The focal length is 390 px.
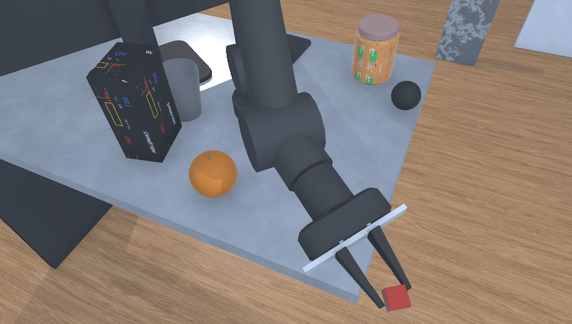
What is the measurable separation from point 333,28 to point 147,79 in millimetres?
1753

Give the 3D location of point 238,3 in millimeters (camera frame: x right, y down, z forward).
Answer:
(-57, -190, 465)

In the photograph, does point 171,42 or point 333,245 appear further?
point 171,42

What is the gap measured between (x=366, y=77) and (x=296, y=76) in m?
0.14

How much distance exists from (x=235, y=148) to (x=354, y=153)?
200 mm

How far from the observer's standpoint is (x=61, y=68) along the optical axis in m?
0.83

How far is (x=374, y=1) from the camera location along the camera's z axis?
7.633 feet

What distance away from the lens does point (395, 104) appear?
68.9cm

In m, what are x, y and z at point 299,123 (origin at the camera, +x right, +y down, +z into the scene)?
(0.015, -0.044, 0.444)

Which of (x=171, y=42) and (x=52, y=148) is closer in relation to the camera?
(x=52, y=148)

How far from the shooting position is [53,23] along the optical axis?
63.8 cm

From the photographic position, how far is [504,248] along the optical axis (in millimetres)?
1214

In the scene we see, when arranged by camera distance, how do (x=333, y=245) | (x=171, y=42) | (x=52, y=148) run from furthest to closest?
(x=171, y=42) → (x=52, y=148) → (x=333, y=245)

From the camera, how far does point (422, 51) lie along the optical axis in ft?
6.41

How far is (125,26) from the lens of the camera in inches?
26.75

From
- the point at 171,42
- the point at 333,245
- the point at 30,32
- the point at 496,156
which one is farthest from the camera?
the point at 496,156

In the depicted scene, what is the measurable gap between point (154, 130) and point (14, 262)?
0.99 m

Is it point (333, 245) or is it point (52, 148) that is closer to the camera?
point (333, 245)

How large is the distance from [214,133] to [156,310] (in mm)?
695

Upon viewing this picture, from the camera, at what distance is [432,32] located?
2.07m

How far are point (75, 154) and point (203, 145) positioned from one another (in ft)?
0.71

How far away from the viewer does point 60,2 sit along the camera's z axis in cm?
62.5

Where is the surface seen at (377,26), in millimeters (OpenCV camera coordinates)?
(163, -241, 691)
